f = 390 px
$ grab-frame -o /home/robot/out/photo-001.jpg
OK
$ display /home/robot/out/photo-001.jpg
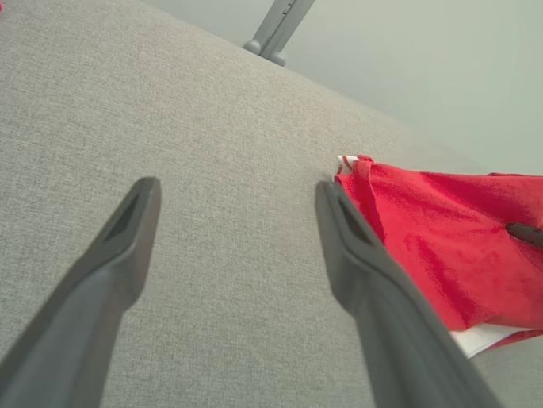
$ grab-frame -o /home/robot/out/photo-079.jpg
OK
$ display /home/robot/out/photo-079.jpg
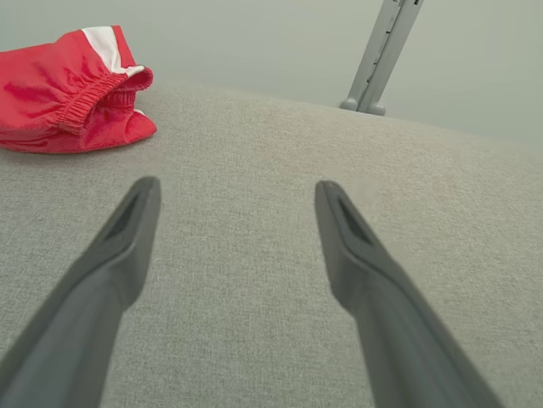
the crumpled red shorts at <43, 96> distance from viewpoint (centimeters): 29.1
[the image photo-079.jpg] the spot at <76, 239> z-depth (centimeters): 26.1
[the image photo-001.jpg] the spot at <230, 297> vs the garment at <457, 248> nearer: spot at <230, 297>
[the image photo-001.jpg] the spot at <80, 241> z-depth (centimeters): 21.6
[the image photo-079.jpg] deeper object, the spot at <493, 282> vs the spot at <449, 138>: spot at <449, 138>
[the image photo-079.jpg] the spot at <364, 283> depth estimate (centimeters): 8.1
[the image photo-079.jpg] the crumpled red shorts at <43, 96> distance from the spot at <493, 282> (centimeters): 39.2
